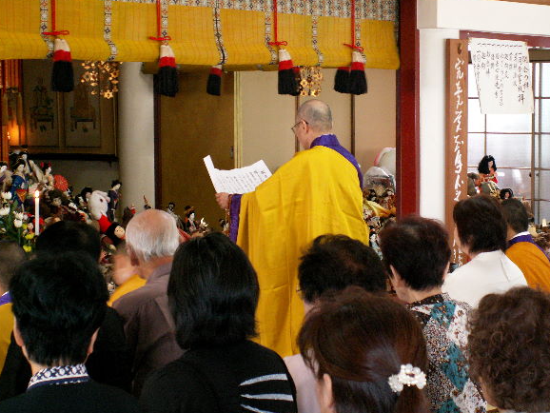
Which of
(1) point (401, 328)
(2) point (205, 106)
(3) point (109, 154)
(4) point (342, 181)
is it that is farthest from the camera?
(3) point (109, 154)

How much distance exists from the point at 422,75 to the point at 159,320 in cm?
347

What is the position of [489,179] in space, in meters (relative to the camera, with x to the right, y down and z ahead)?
(2.07, -0.26, 7.93)

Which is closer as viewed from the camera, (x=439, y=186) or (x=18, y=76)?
(x=439, y=186)

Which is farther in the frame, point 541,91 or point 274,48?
point 541,91

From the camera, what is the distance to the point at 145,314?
7.61 ft

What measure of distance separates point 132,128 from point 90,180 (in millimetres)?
1886

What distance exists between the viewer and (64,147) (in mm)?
10652

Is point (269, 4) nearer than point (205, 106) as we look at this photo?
Yes

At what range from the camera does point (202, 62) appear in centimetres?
459

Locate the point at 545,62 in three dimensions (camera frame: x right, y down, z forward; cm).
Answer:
(297, -158, 899)

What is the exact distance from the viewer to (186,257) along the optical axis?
69.6 inches

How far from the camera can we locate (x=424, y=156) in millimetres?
5376

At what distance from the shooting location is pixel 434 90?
5353mm

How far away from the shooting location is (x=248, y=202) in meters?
4.21

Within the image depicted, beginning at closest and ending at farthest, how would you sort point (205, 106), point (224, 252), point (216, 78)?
point (224, 252)
point (216, 78)
point (205, 106)

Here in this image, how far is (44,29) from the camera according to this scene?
414 cm

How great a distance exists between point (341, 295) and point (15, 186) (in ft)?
15.7

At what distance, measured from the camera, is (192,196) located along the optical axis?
8.83 m

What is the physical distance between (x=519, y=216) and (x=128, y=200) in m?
5.94

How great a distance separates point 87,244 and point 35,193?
1294 mm

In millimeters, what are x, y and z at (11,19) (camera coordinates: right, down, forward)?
(-1301, -924, 4046)

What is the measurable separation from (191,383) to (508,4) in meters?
4.57
